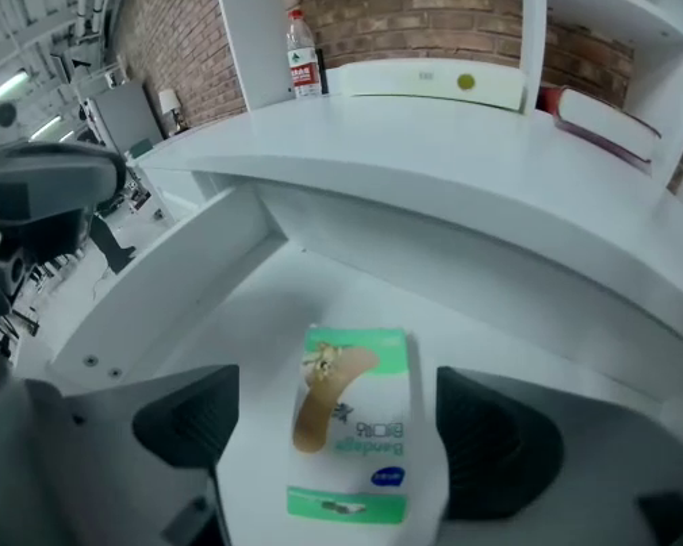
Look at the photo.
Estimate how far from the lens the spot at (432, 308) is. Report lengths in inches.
6.7 inches.
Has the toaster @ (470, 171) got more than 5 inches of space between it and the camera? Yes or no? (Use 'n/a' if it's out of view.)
n/a
